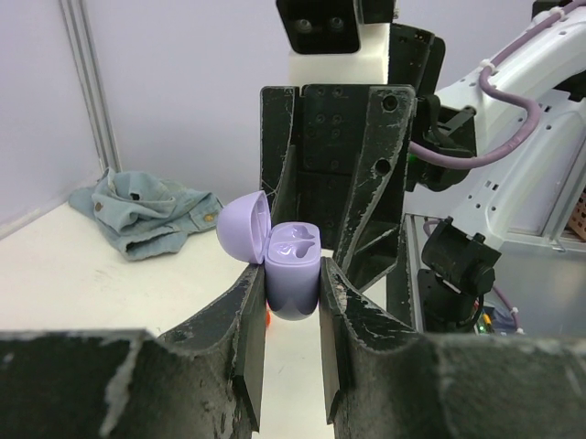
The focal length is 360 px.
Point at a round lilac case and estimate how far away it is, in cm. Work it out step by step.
Pixel: (287, 249)
Edge pixels: (239, 199), (317, 297)
Apparent size = sqrt((317 - 239)^2 + (297 - 199)^2) = 125 px
Physical size: about 4.5 cm
Depth = focal length * physical size / apparent size = 360 * 4.5 / 125 = 13.0 cm
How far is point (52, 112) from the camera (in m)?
0.73
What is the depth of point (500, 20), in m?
0.60
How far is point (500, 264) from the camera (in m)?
0.66
